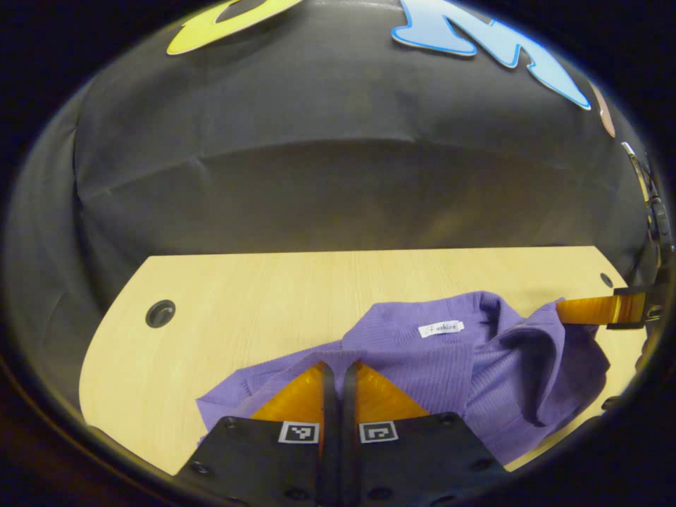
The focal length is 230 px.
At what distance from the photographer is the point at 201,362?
0.579 feet

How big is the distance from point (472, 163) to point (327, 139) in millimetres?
191

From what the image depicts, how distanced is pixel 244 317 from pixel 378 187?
246mm

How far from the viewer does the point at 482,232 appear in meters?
0.32

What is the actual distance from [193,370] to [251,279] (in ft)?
0.53

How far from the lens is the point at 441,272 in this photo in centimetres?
29.2

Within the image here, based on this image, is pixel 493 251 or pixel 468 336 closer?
pixel 468 336

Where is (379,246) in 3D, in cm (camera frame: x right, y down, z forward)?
(6.5, -1.3, 34.5)

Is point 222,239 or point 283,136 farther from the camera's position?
point 222,239

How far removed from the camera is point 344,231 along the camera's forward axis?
328 mm

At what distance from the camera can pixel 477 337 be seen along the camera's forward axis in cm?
19.1

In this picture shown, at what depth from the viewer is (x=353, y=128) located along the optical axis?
0.23m

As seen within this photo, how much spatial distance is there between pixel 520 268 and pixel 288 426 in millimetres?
400

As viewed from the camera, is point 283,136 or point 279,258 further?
point 279,258

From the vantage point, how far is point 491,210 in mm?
287

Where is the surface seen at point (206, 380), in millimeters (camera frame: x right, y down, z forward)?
(-130, 141, 160)

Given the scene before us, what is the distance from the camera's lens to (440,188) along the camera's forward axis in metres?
0.27

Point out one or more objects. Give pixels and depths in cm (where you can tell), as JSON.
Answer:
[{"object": "pale wooden bench", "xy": [255, 295], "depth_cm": 26.5}, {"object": "purple garment", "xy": [452, 359]}]
